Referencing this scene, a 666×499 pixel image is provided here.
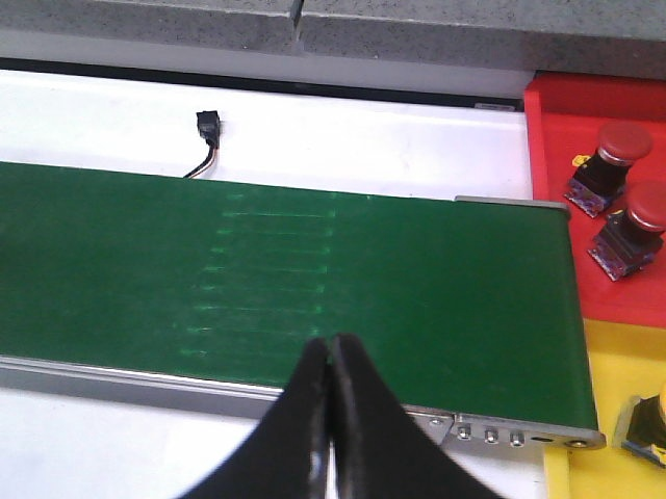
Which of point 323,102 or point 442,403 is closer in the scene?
point 442,403

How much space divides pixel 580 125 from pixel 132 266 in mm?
416

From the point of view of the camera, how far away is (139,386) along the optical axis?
309 millimetres

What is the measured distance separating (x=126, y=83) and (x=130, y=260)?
0.922 ft

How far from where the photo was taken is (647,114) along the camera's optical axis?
0.48 metres

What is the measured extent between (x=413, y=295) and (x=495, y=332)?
5.3 centimetres

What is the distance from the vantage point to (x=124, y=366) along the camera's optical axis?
303 millimetres

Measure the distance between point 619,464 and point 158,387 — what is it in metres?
0.29

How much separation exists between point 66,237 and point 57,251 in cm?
1.1

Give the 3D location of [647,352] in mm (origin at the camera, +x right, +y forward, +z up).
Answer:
(221, 359, -80)

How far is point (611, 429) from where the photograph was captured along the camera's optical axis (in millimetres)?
337

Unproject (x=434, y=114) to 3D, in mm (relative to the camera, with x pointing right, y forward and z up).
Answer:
(103, 507, 121)

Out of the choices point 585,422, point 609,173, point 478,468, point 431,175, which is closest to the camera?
point 585,422

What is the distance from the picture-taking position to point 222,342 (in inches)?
12.19

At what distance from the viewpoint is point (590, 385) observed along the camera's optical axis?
0.29m

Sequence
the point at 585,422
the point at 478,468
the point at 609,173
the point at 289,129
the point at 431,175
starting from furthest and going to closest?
the point at 289,129, the point at 431,175, the point at 609,173, the point at 478,468, the point at 585,422

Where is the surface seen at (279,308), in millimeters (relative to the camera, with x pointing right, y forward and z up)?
(-32, 321, -44)

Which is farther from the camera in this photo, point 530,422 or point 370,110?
point 370,110

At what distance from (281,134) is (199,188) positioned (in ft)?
0.49

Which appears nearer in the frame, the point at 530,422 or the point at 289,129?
the point at 530,422

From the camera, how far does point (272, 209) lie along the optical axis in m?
0.36

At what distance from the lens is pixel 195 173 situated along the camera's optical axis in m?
0.47

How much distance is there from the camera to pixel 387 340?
30.7 centimetres
